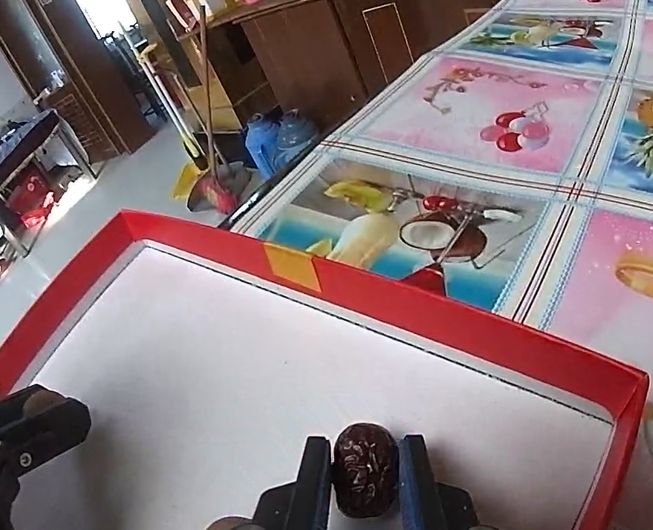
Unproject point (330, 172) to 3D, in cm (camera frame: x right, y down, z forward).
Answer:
(0.2, -5.2, 25.5)

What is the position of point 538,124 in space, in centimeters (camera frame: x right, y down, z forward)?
(12.1, -8.7, 24.0)

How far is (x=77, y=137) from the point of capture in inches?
134.32

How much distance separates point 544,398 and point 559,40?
33.9 cm

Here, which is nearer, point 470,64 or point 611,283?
point 611,283

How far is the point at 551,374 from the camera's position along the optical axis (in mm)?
113

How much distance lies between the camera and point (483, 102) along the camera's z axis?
0.27 m

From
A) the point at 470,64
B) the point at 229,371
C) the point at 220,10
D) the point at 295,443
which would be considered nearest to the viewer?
the point at 295,443

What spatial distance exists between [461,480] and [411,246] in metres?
0.11

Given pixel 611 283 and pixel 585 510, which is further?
pixel 611 283

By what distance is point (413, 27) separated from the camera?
124.6 cm

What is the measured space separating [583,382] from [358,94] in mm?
1436

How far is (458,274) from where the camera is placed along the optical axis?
180 millimetres

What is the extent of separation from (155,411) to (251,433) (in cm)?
4.8

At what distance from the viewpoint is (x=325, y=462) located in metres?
0.10

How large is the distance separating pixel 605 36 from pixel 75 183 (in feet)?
13.54

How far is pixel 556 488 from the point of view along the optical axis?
0.334 ft

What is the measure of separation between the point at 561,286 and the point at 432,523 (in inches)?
4.46

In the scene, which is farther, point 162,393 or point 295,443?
point 162,393

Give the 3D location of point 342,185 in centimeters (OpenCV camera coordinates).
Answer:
(0.8, -4.3, 24.4)

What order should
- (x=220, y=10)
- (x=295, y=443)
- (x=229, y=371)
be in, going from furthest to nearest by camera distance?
(x=220, y=10), (x=229, y=371), (x=295, y=443)

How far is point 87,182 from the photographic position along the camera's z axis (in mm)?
3441

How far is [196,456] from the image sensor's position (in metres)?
0.15
